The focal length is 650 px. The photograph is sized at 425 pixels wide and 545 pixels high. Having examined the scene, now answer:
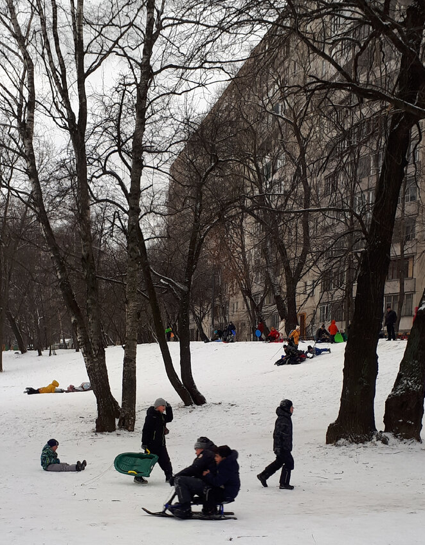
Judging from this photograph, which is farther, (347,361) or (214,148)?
(214,148)

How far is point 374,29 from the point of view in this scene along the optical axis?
11940 mm

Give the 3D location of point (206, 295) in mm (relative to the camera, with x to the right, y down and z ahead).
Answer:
(-534, 2111, 60669)

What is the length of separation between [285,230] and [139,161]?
5.50 meters

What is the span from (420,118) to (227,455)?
25.1 ft

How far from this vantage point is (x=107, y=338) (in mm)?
63356

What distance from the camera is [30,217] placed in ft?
68.0

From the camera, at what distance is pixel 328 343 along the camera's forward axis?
33.8 m

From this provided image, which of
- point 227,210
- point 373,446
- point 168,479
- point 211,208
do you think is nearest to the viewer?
point 168,479

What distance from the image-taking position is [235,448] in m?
15.9

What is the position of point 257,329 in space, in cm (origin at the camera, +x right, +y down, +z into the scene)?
(306, 389, 4407)

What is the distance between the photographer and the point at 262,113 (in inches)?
482

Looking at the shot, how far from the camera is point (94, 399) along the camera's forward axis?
27200 mm

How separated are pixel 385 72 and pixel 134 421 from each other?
1191 centimetres

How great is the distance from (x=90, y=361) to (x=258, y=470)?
7762 mm

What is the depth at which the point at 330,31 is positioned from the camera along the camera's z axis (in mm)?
13332

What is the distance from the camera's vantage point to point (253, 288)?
219 feet

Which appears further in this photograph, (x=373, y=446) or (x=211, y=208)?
(x=211, y=208)

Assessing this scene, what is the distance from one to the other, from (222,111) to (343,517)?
37.3 feet

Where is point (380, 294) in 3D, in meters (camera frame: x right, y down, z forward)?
(3.86, 0.50, 14.84)

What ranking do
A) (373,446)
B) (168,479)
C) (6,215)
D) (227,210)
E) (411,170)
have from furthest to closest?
(6,215) → (411,170) → (227,210) → (373,446) → (168,479)

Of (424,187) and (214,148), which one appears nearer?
(214,148)

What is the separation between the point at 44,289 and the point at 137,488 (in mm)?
51186
